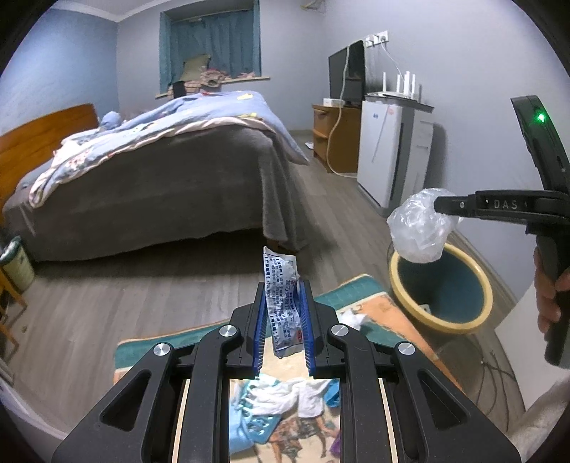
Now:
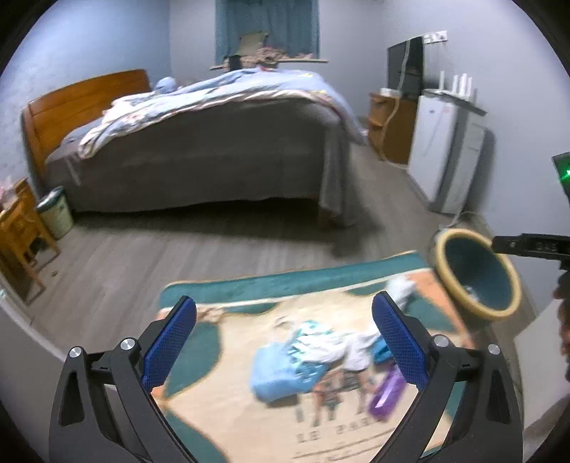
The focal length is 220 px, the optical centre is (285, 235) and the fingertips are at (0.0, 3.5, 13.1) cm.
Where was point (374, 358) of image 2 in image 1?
[329, 404]
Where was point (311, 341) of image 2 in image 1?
[258, 393]
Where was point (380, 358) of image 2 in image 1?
[336, 403]
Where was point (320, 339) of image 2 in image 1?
[266, 392]
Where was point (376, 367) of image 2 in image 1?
[332, 411]
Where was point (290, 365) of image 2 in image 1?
[242, 420]
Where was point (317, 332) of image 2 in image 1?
[263, 385]
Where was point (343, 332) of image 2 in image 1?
[290, 382]
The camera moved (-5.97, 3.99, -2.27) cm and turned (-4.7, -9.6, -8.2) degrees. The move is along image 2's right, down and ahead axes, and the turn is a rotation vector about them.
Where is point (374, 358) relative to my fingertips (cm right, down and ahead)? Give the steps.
In image 1: (329, 404)
Lens distortion: too large to triangulate
Estimated depth ≈ 24.3 cm
Right of the camera ≈ 12.0 cm
Down from the camera ≈ 16.5 cm
Offset = (right, down, depth) - fingertips = (12.0, 16.5, 24.3) - (0.0, 3.5, 13.1) = (12.0, 13.0, 11.2) cm
Would the fingertips close on that exact spot? no
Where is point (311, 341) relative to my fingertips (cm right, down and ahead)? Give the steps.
In image 1: (258, 393)
Lens distortion: too large to triangulate
Estimated depth ≈ 27.8 cm
Right of the camera ≈ 3.6 cm
Down from the camera ≈ 14.6 cm
Offset = (right, down, depth) - fingertips = (3.6, 14.6, 27.8) - (0.0, 3.5, 13.1) = (3.6, 11.1, 14.7) cm
Would the fingertips close on that exact spot? no
